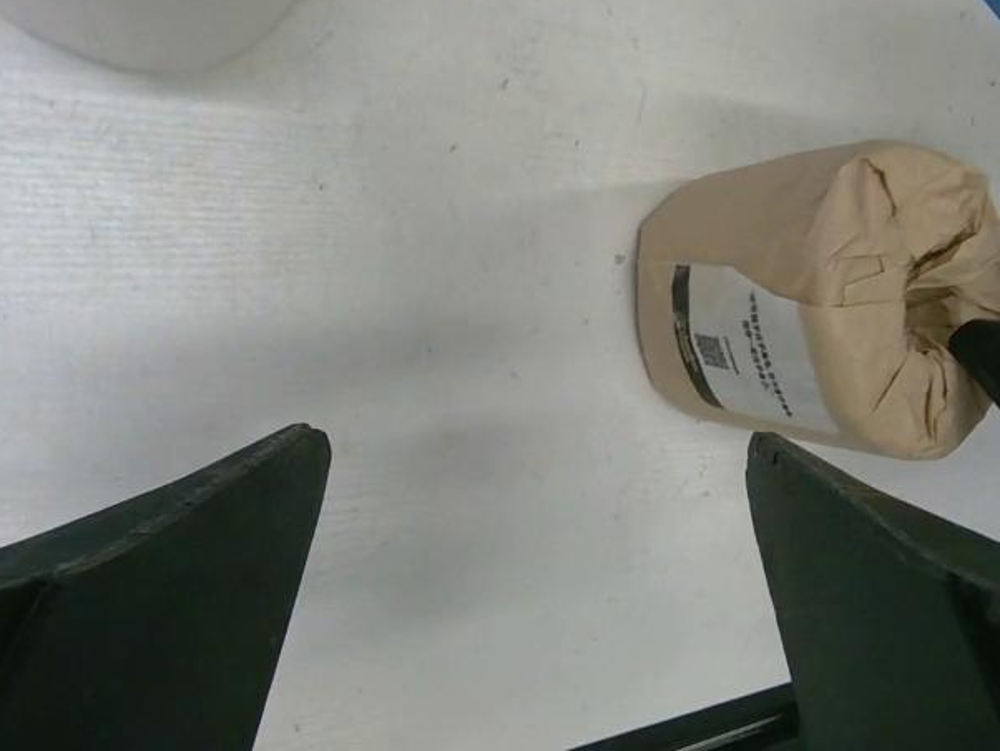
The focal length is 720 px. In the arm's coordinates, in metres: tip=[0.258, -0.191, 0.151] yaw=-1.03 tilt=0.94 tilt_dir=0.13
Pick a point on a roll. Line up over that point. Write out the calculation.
Roll: pixel (829, 294)
Spot straight below the gripper: (370, 389)
Error right in the picture ≈ 0.112 m
Error up in the picture ≈ 0.034 m
Picture right, in the arm's axes = (cos(yaw), sin(yaw)) = (cos(-1.03), sin(-1.03)) = (0.515, -0.857)
Picture up, in the arm's axes = (-sin(yaw), cos(yaw)) = (0.857, 0.515)
Move = error right × picture right + error up × picture up = 0.112 × (0.515, -0.857) + 0.034 × (0.857, 0.515) = (0.087, -0.078) m
Target = tip + move = (0.258, -0.191) + (0.087, -0.078) = (0.345, -0.269) m
Distance to move = √(0.087² + (-0.078)²) = 0.117 m
Lined up before moving (within 0.02 m)? 0.117 ≥ 0.02, so no
